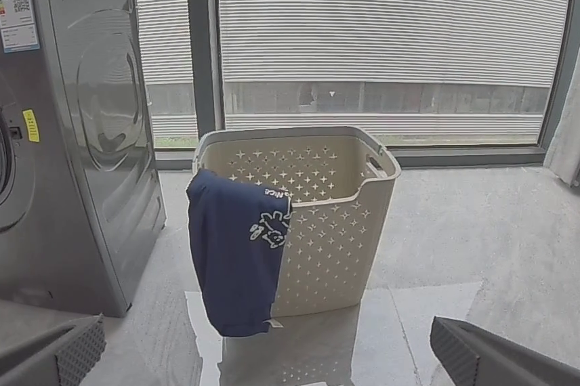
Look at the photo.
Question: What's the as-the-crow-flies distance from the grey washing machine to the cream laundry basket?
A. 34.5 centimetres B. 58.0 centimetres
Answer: B

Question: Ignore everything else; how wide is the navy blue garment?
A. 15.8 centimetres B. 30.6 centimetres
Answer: A

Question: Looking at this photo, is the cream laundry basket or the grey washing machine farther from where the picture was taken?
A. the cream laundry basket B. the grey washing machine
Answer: A

